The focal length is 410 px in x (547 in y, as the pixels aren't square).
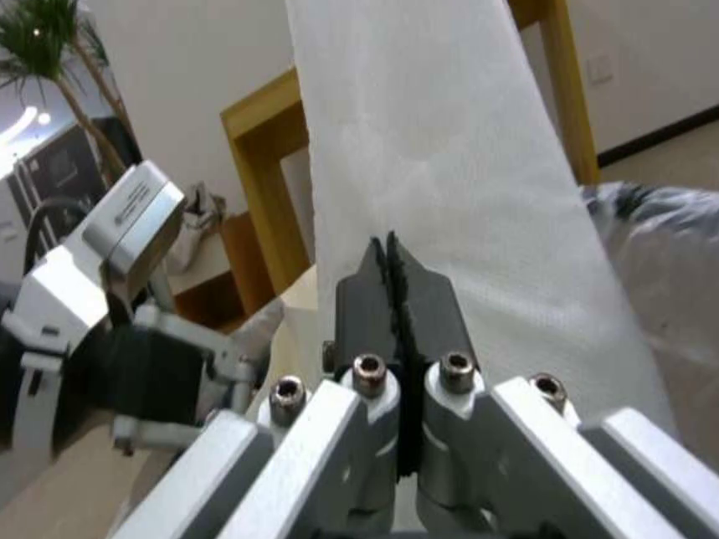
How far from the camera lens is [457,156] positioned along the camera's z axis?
0.553 ft

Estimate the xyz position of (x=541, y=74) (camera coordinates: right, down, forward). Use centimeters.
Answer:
(81.5, -66.1, 185.3)

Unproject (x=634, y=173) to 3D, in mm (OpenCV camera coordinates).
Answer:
(1115, -292, 1677)

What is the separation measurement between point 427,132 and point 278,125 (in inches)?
70.96

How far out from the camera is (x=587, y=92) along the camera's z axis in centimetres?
190.1

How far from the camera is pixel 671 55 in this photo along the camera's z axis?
1781mm

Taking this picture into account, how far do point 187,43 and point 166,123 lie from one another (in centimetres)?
37.0

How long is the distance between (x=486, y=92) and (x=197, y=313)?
2.070 metres

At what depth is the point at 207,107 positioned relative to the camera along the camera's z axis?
7.354 ft

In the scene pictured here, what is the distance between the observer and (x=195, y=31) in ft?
7.163

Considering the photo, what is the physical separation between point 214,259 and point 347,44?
1864 millimetres

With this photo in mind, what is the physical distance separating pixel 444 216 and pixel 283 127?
1.837 meters

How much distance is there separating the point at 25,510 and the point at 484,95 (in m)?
1.880

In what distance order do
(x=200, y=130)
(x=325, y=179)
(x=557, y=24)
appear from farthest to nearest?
(x=200, y=130) → (x=557, y=24) → (x=325, y=179)

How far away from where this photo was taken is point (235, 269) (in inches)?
74.73

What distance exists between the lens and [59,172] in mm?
2962

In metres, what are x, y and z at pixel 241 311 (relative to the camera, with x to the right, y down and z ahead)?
(-0.605, 0.162, 2.058)

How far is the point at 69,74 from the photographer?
2895 millimetres

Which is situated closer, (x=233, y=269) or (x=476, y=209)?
(x=476, y=209)

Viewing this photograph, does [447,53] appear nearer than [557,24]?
Yes

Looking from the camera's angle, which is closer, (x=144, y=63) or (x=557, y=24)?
(x=557, y=24)

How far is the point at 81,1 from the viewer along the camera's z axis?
100.77 inches

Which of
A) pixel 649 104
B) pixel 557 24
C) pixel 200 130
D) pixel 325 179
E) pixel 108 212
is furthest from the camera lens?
pixel 200 130
